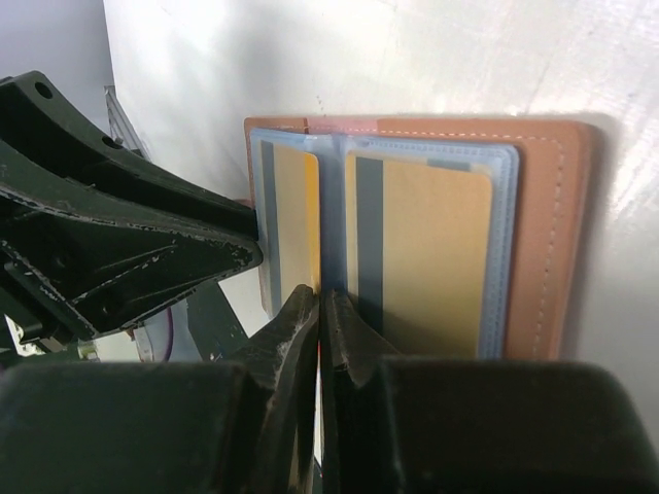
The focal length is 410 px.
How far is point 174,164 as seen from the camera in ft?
1.132

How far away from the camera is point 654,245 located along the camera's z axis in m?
0.070

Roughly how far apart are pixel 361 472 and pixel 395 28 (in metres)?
0.106

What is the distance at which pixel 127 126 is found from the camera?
20.56 inches

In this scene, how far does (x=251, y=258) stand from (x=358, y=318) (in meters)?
0.094

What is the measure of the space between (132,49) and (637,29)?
0.448m

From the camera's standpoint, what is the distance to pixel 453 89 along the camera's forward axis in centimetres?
9.7

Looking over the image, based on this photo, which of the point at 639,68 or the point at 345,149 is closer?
the point at 639,68

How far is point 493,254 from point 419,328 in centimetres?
3.5

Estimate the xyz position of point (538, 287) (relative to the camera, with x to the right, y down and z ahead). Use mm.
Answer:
(46, 9, 87)

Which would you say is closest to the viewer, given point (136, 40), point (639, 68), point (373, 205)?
point (639, 68)

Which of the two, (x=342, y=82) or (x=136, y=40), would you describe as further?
(x=136, y=40)

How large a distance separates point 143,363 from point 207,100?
239mm

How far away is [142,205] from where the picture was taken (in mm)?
181

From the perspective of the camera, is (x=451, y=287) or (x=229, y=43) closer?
(x=451, y=287)

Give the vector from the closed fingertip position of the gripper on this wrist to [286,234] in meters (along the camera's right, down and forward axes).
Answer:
(-0.014, -0.023, 0.019)

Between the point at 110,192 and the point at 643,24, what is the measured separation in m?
0.185

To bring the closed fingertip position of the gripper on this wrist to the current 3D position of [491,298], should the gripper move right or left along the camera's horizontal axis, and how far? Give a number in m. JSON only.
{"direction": "right", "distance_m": 0.042}

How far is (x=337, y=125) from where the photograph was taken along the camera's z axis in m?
0.139

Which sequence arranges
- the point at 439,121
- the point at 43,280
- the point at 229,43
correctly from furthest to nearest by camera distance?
the point at 229,43 > the point at 43,280 > the point at 439,121

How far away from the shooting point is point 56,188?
14.8 cm

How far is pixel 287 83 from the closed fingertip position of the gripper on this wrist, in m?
0.084

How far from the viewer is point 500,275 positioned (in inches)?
3.65

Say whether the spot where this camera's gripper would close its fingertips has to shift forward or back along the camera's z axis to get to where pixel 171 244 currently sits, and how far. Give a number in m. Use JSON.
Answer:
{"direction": "forward", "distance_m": 0.026}

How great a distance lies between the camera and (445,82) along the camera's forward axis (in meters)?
0.099

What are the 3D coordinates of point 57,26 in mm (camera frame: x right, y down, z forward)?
(-366, -295, 543)

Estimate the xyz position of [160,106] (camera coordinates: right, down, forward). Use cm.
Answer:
(-14.5, -12.0, 35.0)
